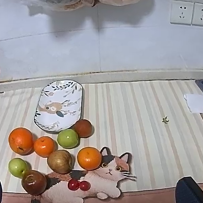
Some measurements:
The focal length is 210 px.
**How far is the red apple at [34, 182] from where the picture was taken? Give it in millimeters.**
About 489 mm

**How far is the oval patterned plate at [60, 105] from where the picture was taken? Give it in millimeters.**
About 754 mm

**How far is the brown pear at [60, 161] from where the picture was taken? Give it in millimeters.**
About 529 mm

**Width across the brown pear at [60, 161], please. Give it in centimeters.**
About 7.0 cm

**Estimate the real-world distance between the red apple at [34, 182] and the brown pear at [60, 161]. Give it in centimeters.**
About 8.6 cm

